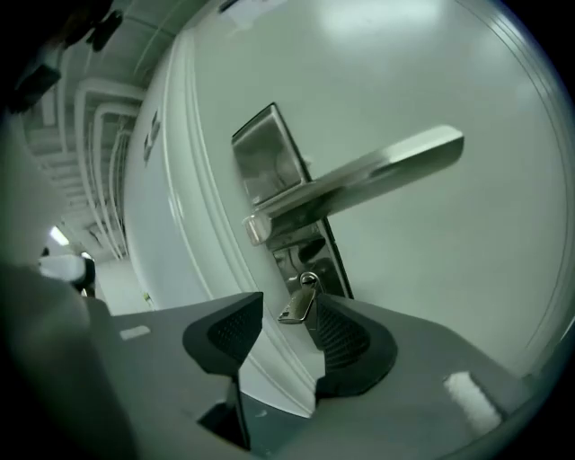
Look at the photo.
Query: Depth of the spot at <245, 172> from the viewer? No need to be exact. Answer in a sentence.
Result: The camera is separated from the spot at <245, 172> by 14 centimetres.
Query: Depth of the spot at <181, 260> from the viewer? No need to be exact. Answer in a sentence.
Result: The camera is separated from the spot at <181, 260> by 29 centimetres.
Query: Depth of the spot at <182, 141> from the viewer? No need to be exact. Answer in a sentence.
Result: The camera is separated from the spot at <182, 141> by 18 centimetres.
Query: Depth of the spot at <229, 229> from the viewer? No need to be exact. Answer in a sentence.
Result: The camera is separated from the spot at <229, 229> by 18 centimetres.
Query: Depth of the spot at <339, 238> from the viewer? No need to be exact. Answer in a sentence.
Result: The camera is separated from the spot at <339, 238> by 12 centimetres.
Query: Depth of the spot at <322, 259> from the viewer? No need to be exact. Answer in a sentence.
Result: The camera is separated from the spot at <322, 259> by 12 centimetres.
